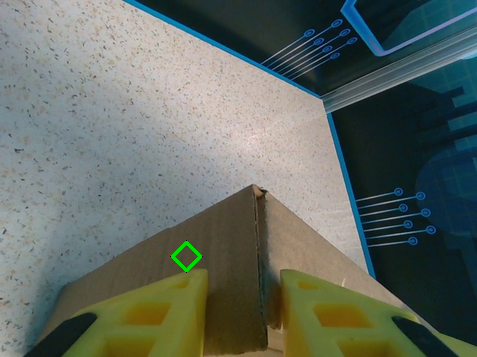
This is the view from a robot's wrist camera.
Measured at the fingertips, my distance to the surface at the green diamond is 3 cm.
